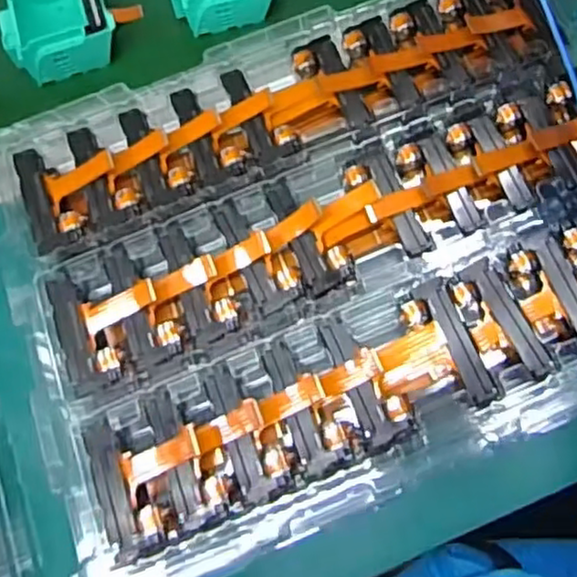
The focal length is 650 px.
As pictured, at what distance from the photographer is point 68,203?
1.371ft

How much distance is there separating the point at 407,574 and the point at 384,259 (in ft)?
0.877

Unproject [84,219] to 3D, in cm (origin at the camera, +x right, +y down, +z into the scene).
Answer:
(-11.7, -4.3, 39.6)

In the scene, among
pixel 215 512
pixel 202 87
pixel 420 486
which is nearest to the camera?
pixel 215 512

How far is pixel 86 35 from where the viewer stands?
0.452 m

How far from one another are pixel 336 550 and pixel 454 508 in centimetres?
8.3

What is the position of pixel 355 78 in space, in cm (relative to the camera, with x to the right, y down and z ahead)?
(4.1, -12.9, 38.2)

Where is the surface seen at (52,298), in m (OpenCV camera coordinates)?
(-0.128, 0.002, 0.386)

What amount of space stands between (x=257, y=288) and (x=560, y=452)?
23.0 centimetres

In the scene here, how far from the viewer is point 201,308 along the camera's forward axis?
375 millimetres

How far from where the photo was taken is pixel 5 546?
40.8 cm

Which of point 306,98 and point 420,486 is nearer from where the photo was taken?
point 306,98

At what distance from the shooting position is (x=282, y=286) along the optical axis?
0.369 metres

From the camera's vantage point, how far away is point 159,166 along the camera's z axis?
39.5 cm

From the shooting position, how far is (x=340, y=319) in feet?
1.193

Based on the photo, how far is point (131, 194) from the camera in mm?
393

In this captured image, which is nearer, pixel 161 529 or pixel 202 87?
pixel 161 529

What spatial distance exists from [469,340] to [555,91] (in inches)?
6.25

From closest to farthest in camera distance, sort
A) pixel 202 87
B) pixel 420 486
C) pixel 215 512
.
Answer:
pixel 215 512 → pixel 202 87 → pixel 420 486

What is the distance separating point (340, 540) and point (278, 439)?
150mm

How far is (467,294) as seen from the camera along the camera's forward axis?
35.3cm

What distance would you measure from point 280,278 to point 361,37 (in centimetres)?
15.9

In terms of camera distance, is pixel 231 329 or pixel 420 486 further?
pixel 420 486
